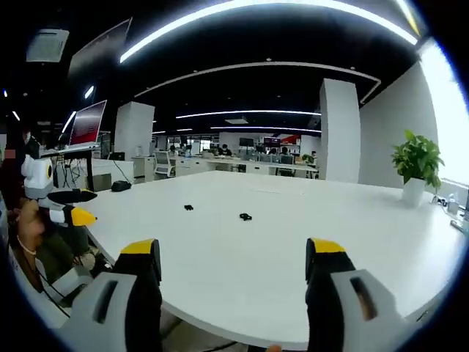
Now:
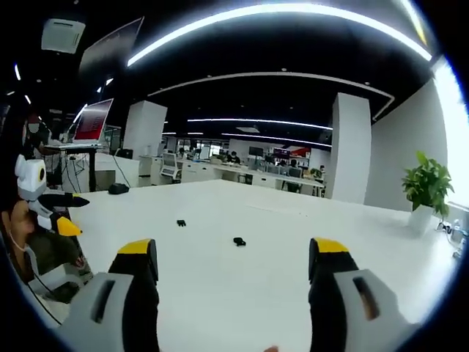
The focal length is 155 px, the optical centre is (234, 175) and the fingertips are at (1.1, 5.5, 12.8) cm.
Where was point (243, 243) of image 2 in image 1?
[249, 218]
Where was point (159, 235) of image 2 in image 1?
[166, 223]
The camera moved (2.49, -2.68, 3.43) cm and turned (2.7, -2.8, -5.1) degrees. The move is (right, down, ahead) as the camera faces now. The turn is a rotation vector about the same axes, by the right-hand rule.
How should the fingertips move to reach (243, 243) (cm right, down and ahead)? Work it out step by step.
In image 1: (249, 218)
Lens distortion: too large to triangulate
Estimated depth ≈ 31.5 cm
Right of the camera ≈ 2.0 cm
Down from the camera ≈ 14.9 cm
From the fingertips = (right, down, depth) − fingertips = (2.0, 14.9, 31.5) − (1.1, 5.5, 12.8) = (0.9, 9.4, 18.7) cm
Would the fingertips close on that exact spot? no
